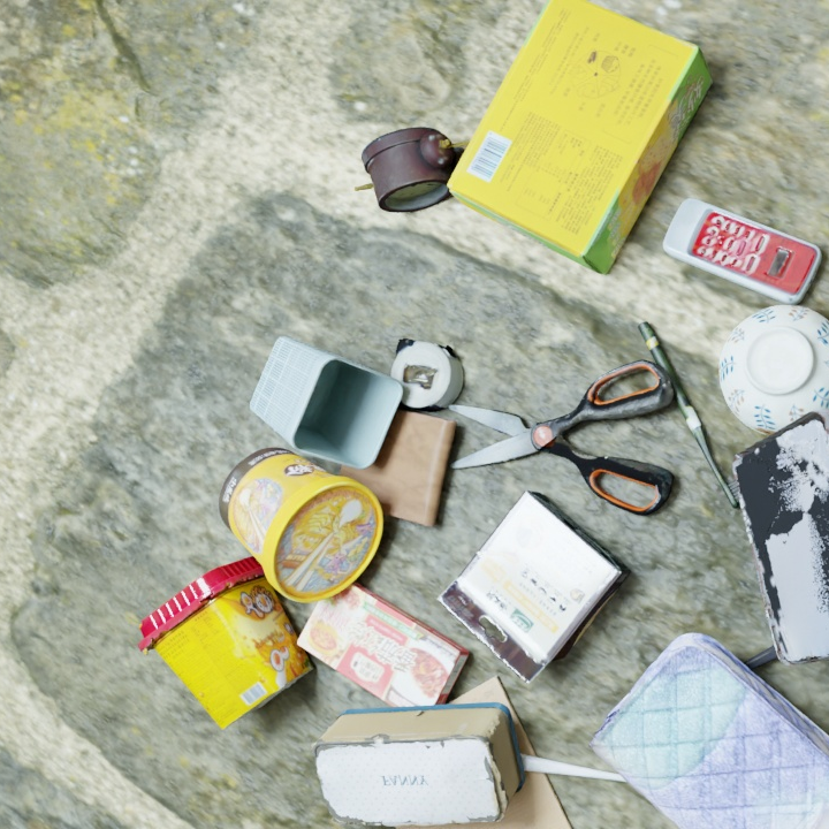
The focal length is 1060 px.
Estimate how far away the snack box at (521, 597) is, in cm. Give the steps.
Endpoints: (583, 530), (486, 645)
True size ≈ 13.2 cm
Size in the image = sqrt((583 - 486)^2 + (645 - 530)^2) = 150 px
Distance = focal length * true size / size in the image = 1060 * 13.2 / 150 = 93.3 cm
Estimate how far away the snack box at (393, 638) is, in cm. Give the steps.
Endpoints: (312, 607), (452, 690)
True size ≈ 14.9 cm
Size in the image = sqrt((452 - 312)^2 + (690 - 607)^2) = 163 px
Distance = focal length * true size / size in the image = 1060 * 14.9 / 163 = 96.9 cm
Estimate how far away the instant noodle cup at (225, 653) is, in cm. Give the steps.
Endpoints: (144, 652), (262, 568)
True size ≈ 13.5 cm
Size in the image = sqrt((262 - 144)^2 + (652 - 568)^2) = 145 px
Distance = focal length * true size / size in the image = 1060 * 13.5 / 145 = 98.7 cm
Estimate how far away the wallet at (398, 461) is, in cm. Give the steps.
Endpoints: (413, 411), (391, 517)
True size ≈ 10.2 cm
Size in the image = sqrt((413 - 391)^2 + (517 - 411)^2) = 108 px
Distance = focal length * true size / size in the image = 1060 * 10.2 / 108 = 100.1 cm
